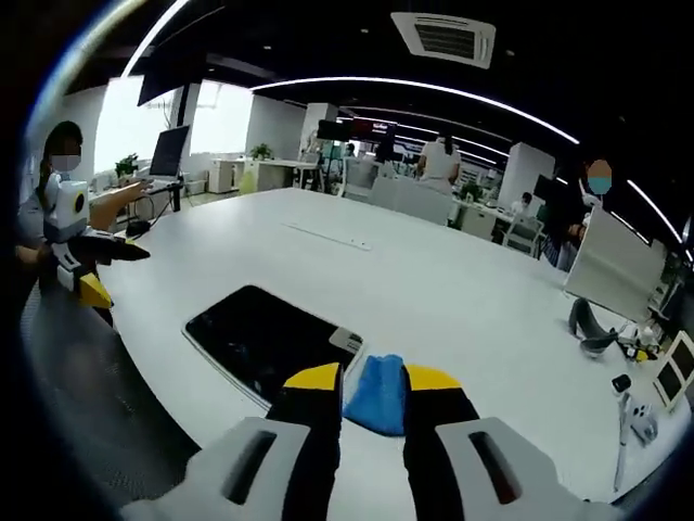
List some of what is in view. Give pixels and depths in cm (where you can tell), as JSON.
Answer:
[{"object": "blue cloth", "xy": [375, 393], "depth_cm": 22.9}, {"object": "dark mirror", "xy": [271, 339]}]

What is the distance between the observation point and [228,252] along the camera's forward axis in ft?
1.546

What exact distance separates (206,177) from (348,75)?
144.73 inches

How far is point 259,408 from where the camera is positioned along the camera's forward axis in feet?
0.615

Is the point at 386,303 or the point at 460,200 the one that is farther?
the point at 460,200

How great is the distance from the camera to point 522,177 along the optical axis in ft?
13.811

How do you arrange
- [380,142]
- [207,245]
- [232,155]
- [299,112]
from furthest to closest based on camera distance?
[299,112] → [232,155] → [380,142] → [207,245]

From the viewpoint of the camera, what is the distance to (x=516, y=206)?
3.281 meters

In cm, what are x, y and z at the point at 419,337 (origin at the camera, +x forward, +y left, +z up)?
(34.1, -9.2, -11.4)

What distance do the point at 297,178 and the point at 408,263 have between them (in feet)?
14.280

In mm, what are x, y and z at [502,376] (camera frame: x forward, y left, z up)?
(274, -219, -172)

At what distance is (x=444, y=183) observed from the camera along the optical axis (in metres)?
2.069

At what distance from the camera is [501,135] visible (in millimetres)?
4401

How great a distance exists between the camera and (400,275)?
528mm

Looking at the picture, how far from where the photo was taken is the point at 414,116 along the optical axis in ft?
17.397

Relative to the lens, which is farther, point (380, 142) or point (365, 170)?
point (380, 142)

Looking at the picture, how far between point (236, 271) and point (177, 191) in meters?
0.826

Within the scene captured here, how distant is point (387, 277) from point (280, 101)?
667.0 cm
